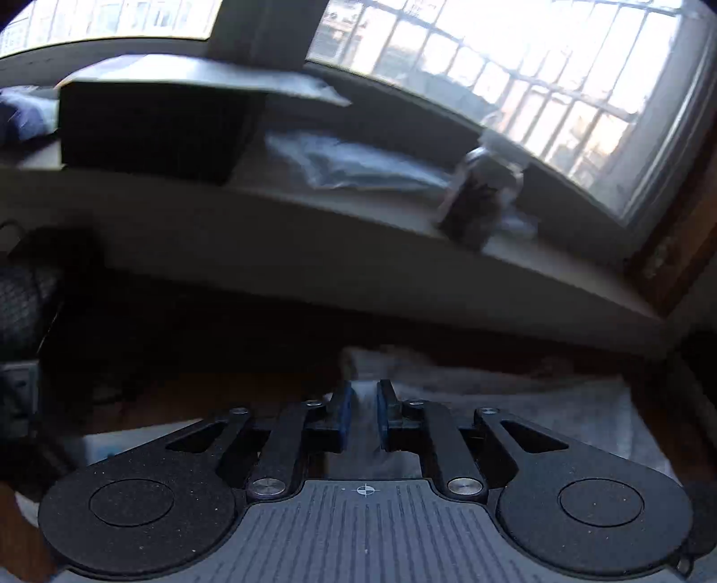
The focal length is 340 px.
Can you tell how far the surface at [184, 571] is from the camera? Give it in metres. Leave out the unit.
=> 0.039
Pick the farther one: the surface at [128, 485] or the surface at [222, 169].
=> surface at [222, 169]
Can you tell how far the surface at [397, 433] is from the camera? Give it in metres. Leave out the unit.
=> 0.099
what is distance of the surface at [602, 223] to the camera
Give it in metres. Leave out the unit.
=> 0.458
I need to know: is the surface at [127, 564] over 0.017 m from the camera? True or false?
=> True
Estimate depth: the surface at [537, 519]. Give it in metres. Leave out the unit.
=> 0.050
